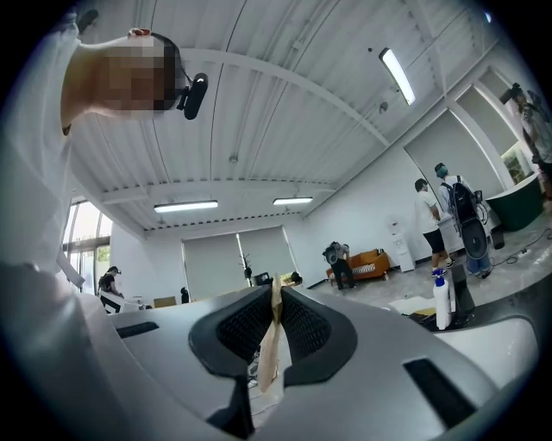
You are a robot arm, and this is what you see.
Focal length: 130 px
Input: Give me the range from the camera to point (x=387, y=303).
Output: 1.42 m
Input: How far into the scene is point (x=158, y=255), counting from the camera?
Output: 2.79 m
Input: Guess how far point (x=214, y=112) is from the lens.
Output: 1.16 m
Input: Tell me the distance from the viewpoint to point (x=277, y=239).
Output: 4.63 m
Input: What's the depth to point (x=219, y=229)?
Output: 3.89 m
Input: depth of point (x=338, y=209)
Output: 3.89 m
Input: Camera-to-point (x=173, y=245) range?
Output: 3.12 m
